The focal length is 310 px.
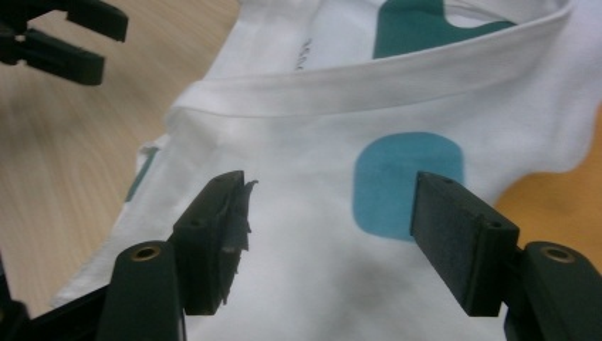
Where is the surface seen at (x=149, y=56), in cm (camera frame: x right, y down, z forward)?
(-15.1, -11.5, 30.8)

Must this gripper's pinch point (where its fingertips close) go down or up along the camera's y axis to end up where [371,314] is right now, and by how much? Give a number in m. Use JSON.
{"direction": "down", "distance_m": 0.065}

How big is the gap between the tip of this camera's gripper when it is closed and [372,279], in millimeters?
71

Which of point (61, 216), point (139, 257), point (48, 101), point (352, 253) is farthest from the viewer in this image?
point (48, 101)

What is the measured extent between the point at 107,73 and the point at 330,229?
0.894 feet

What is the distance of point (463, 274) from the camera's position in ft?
0.243

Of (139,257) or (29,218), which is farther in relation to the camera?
(29,218)

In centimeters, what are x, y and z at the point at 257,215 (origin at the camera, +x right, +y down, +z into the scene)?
(-2.6, 2.8, 18.9)

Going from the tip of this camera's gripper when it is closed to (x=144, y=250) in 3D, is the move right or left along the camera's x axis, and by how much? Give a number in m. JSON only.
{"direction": "left", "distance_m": 0.043}

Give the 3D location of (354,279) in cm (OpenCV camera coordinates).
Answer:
(2.8, 5.6, 16.0)

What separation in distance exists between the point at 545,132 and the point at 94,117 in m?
0.330

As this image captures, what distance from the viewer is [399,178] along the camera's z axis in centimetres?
17.7

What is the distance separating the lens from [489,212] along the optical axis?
7.3cm

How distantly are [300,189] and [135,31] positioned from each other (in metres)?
0.284

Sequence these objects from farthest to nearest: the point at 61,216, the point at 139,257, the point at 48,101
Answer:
the point at 48,101 > the point at 61,216 > the point at 139,257

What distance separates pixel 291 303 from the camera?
0.540ft

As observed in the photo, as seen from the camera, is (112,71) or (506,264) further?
(112,71)

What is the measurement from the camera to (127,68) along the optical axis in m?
0.300

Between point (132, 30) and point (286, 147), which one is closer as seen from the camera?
point (286, 147)

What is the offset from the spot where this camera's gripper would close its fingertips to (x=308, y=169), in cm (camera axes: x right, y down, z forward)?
(-0.4, -0.7, 8.0)

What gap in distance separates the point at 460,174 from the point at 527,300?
0.120 meters

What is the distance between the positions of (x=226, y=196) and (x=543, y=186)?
0.532ft

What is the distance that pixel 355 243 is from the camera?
165 mm

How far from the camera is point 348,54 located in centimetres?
23.5

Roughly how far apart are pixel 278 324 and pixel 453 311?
0.278ft

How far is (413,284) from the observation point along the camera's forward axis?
0.488ft

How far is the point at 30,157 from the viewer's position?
248 mm
